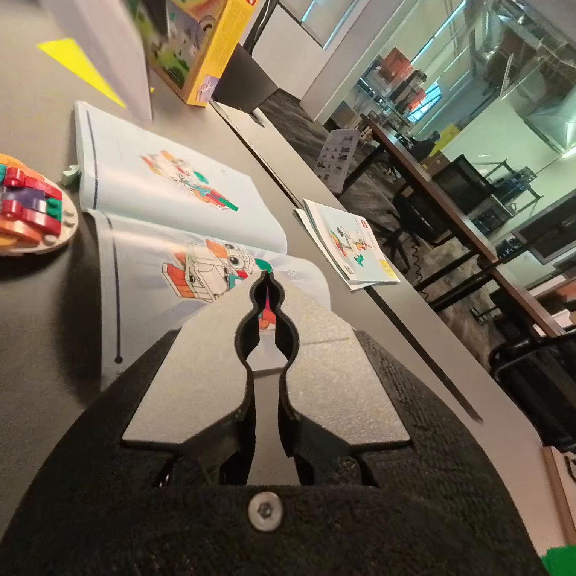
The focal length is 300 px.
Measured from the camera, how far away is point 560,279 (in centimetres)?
482.7

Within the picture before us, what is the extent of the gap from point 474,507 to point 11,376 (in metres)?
0.151

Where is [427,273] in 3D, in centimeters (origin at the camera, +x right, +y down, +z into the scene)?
(163.8, -15.5, 374.2)

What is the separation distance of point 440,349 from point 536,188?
6.146 meters

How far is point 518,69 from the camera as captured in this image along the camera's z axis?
5.032 metres

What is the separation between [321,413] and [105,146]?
242mm

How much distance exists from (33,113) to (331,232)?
0.314 metres

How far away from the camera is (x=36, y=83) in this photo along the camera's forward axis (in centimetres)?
22.3

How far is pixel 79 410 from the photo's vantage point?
0.384 ft

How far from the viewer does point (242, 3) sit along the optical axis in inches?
13.36

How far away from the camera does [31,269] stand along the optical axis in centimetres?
13.9

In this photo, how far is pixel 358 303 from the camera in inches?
13.87

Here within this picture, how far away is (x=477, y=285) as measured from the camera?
7.194 feet

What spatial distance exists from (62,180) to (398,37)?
6267mm

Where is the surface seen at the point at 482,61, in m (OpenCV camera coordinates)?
(3.138, -3.657, 5.352)

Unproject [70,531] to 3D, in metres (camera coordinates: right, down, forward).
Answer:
(-0.037, 0.041, 0.047)

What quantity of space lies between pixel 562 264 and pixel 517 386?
2.762m

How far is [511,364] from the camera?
5.439 ft
